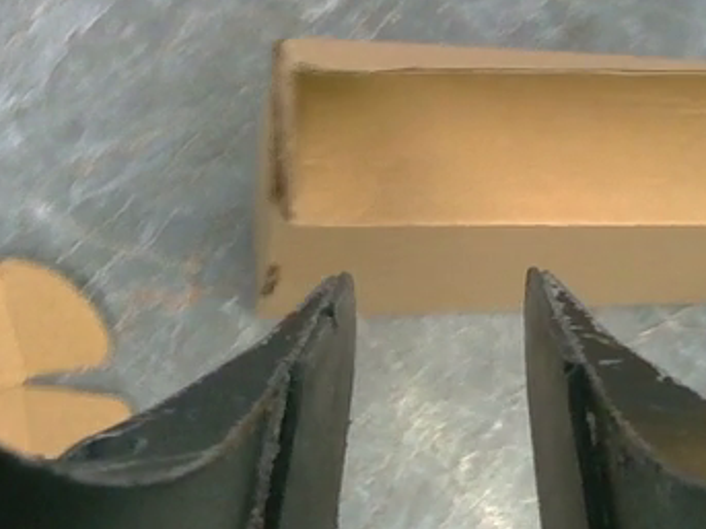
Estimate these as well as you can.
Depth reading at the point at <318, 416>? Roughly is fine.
Approx. 11 cm.
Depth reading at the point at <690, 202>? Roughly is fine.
Approx. 27 cm.
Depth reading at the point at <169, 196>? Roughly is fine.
Approx. 42 cm.
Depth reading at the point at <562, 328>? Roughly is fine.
Approx. 11 cm.
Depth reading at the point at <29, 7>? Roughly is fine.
Approx. 43 cm.
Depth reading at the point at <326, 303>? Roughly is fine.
Approx. 13 cm.
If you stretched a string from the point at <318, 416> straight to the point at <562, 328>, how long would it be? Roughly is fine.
Approx. 4 cm.
